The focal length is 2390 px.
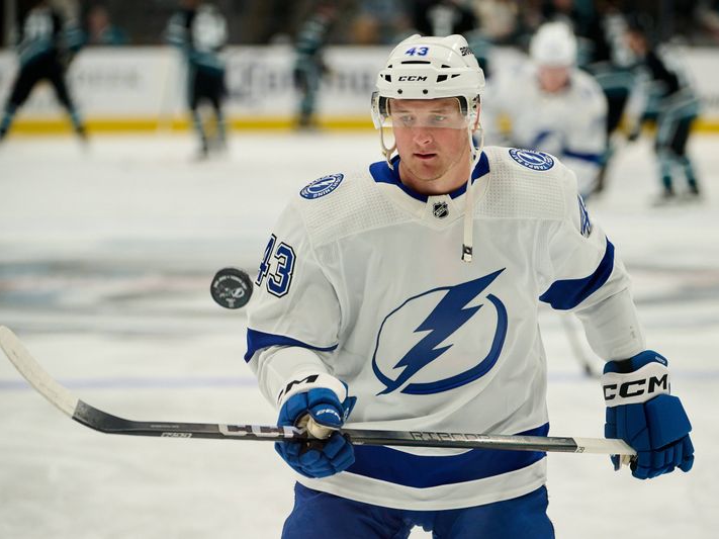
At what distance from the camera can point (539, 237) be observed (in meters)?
3.75

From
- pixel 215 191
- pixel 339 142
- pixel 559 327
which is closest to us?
pixel 559 327

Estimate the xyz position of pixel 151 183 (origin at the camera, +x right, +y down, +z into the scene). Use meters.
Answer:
(-1.71, -0.71, 19.63)

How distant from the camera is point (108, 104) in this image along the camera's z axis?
86.9 feet

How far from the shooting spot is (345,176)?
380cm

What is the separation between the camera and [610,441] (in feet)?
12.7

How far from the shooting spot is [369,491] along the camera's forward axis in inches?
147

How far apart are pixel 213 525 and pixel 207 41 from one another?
1723cm

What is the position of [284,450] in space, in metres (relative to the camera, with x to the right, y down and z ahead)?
(-0.11, 0.26, 3.46)

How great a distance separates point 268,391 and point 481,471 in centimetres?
38

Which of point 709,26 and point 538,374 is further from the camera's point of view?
point 709,26

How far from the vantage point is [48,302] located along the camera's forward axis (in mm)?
11170

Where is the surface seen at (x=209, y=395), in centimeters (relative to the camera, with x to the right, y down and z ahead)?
(-52, 44, 822)

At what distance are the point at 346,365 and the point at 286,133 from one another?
23.2 metres

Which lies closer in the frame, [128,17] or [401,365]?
[401,365]

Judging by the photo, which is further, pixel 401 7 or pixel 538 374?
pixel 401 7

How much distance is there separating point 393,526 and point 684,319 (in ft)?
22.3

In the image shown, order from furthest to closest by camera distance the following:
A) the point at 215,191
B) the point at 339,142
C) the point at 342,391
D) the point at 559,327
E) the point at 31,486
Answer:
the point at 339,142 → the point at 215,191 → the point at 559,327 → the point at 31,486 → the point at 342,391

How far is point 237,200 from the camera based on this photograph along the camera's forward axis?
58.8 feet

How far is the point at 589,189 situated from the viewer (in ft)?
33.3

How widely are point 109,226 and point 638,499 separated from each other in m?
9.89

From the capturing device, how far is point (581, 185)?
9.76 metres

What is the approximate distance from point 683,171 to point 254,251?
5.27 meters
